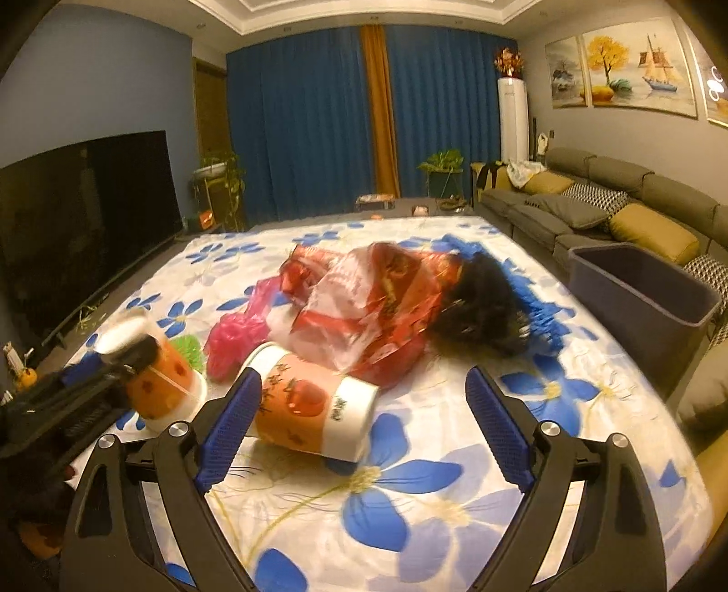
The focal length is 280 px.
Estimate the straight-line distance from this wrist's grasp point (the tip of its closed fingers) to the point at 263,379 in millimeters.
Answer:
69

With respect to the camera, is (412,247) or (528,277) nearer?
(528,277)

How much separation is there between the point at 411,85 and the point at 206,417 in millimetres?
3525

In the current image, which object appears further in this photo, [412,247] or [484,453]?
[412,247]

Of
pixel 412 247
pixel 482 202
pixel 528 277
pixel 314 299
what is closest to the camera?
pixel 314 299

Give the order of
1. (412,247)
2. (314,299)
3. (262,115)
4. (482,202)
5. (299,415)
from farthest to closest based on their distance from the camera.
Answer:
(262,115), (482,202), (412,247), (314,299), (299,415)

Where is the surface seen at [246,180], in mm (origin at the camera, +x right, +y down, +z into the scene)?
(-1430, -1470, 3084)

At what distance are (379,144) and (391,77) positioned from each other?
0.867 metres

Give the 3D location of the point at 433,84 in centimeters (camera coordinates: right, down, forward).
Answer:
(82.6, -246.0, 248.8)

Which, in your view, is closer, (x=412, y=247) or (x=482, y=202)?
(x=412, y=247)

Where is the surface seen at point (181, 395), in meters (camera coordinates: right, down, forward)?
(-0.132, 0.071, 0.167)

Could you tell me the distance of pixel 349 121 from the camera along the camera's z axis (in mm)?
2761

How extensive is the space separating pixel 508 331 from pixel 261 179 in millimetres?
3516

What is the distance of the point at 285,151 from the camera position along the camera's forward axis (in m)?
2.934

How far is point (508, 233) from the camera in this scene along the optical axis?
6.401 feet

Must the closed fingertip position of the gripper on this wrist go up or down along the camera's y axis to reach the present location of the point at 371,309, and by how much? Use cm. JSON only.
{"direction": "up", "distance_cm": 2.7}

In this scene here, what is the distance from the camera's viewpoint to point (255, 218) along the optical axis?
3.341 meters

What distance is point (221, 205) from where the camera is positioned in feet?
6.995

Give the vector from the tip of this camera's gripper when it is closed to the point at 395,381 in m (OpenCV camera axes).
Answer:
(0.027, 0.034, 0.104)

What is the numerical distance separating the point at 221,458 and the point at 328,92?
11.425 ft

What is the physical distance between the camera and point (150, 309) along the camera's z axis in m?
0.383

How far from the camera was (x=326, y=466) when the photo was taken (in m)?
0.168

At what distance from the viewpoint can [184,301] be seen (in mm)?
395

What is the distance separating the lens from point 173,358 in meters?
0.169

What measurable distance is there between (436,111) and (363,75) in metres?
0.947

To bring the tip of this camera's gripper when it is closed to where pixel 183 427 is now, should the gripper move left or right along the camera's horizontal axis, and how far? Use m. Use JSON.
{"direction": "left", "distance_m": 0.055}

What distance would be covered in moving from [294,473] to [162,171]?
84.32 inches
